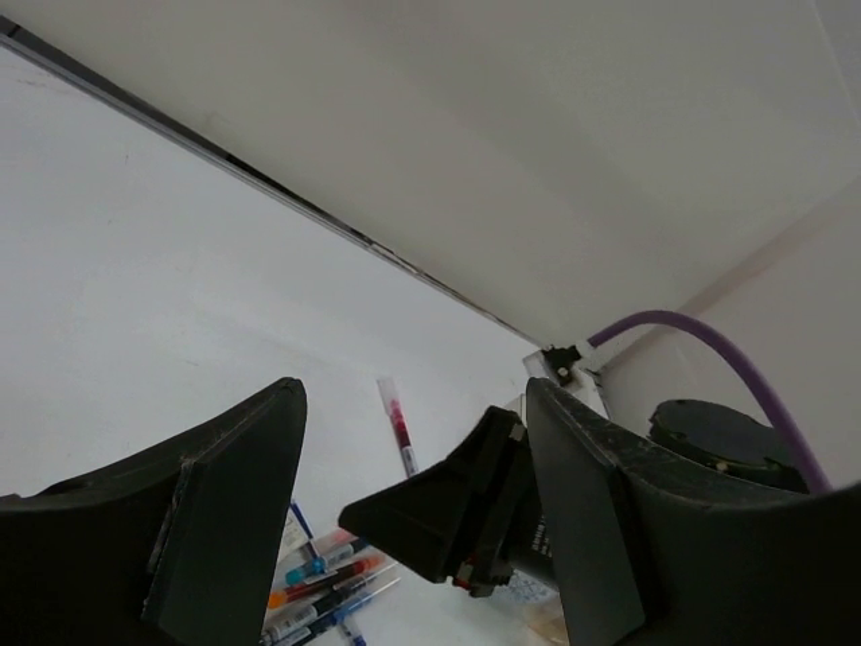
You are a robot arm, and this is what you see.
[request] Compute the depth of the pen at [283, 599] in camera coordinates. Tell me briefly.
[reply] Close to 34.2 centimetres.
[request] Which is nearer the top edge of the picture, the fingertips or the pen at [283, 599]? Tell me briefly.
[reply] The fingertips are closer to the top edge than the pen at [283, 599].
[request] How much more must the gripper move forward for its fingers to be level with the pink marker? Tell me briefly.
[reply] 22.5 centimetres more.
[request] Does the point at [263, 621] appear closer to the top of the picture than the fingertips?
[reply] No.
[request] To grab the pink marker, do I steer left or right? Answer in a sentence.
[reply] It's left for the pink marker.
